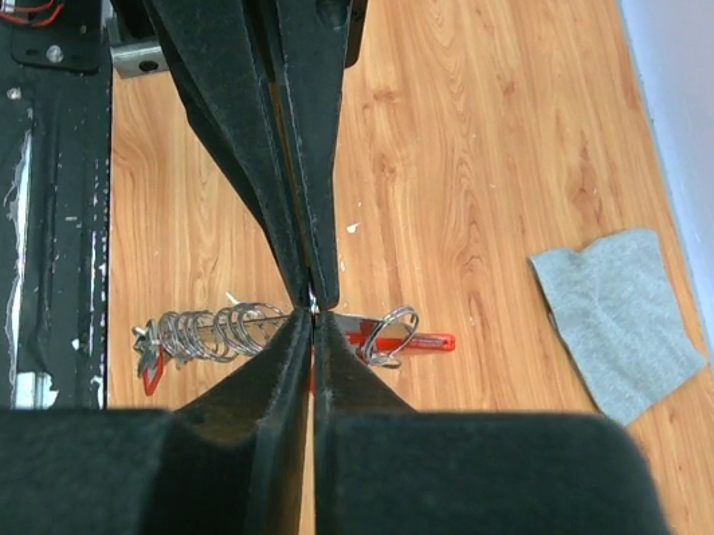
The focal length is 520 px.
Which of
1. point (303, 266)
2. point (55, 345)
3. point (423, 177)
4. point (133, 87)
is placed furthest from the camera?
point (423, 177)

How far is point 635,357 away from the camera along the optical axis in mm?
609

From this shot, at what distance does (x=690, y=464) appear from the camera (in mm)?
625

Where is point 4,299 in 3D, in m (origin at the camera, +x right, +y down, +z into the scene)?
(-0.273, 0.025, 0.391)

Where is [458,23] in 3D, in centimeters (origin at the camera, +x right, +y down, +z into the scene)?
(12.9, -31.0, 65.8)

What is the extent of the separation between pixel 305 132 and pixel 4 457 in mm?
104

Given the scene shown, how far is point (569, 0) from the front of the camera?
758 millimetres

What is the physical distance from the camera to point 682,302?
2.257ft

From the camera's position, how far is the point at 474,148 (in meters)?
0.616

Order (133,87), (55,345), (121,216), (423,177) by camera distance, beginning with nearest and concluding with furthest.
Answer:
(55,345) < (121,216) < (133,87) < (423,177)

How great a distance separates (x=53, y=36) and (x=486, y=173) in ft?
1.523

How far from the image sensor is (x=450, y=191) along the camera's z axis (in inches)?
23.10

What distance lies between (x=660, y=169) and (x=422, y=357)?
479 millimetres

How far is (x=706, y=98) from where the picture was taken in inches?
27.77

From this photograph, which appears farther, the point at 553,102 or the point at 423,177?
the point at 553,102

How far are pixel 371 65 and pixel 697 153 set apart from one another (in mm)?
471

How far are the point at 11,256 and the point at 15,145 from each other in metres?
0.096

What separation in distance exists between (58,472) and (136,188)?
46.4 cm

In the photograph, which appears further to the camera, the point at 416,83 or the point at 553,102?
the point at 553,102

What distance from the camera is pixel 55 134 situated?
17.08 inches

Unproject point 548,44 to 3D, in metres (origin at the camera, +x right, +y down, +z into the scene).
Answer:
(0.262, -0.306, 0.715)

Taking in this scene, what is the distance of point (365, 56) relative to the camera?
23.13 inches

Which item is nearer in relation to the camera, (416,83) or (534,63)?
(416,83)
